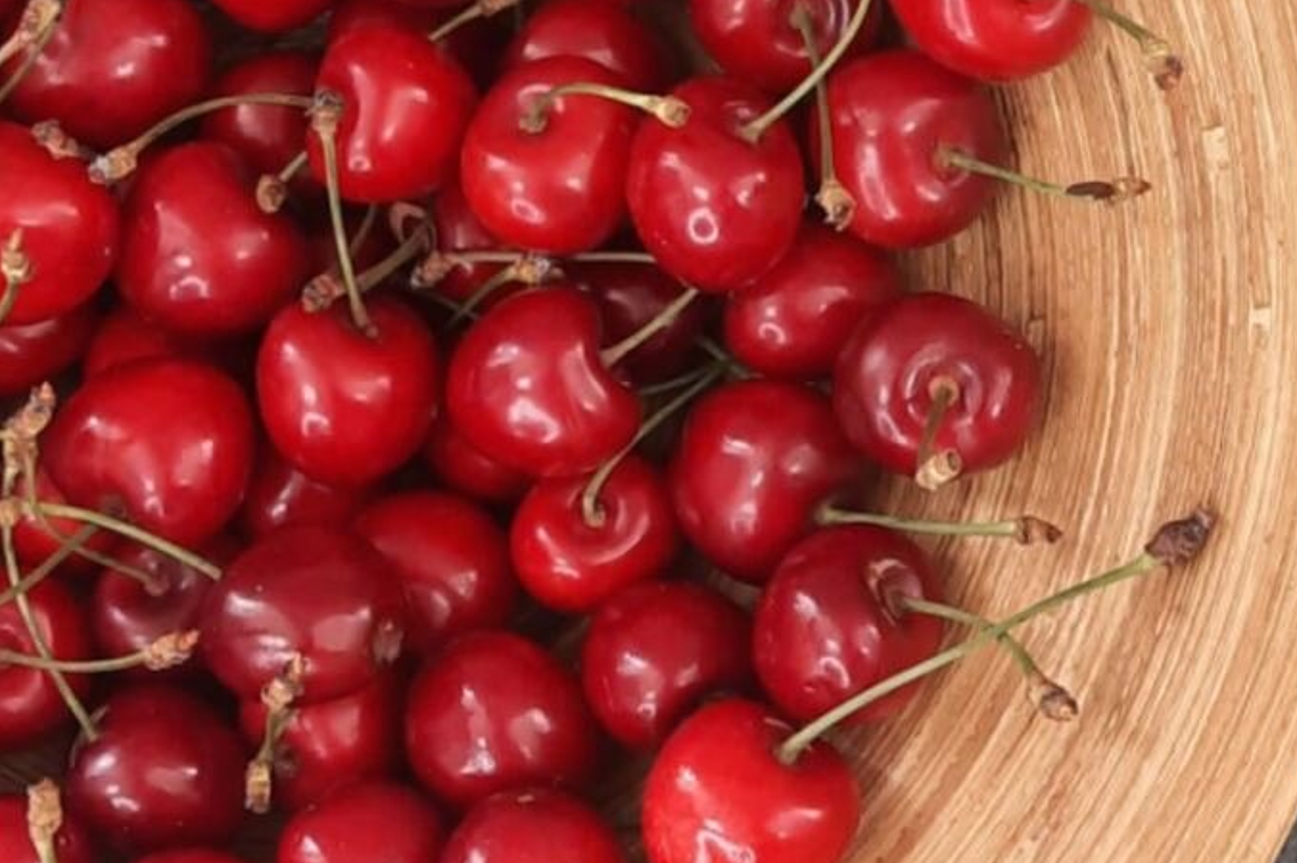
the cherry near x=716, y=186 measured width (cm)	1.9
